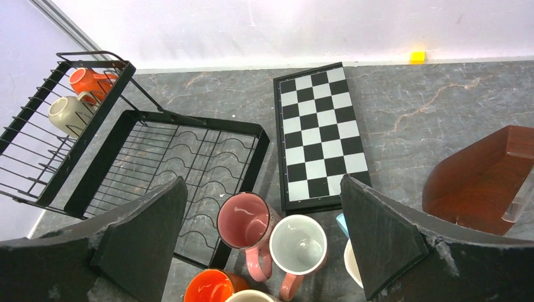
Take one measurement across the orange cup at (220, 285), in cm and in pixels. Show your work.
Actual size ≈ 9.3 cm
Opposite edges: (188, 285), (248, 285)
Size in the image = 248 - 188 = 60 px
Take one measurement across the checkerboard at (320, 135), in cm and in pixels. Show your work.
Actual size ≈ 14.9 cm
Opposite edges: (281, 140), (358, 132)
Size in the image = √((358 - 281)² + (140 - 132)²) = 77 px
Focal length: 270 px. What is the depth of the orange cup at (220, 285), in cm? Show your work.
Distance from the camera = focal length · actual size / size in the image = 270 · 9.3 / 60 = 41.9 cm
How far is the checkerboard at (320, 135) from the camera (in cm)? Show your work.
Distance from the camera = focal length · actual size / size in the image = 270 · 14.9 / 77 = 52.2 cm
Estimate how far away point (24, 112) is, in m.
0.503
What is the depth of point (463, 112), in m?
0.503
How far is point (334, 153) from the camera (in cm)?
50.1
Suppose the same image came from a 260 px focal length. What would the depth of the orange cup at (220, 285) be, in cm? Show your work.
Distance from the camera = focal length · actual size / size in the image = 260 · 9.3 / 60 = 40.3 cm
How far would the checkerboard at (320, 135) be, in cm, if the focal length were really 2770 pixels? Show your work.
Distance from the camera = focal length · actual size / size in the image = 2770 · 14.9 / 77 = 536.0 cm
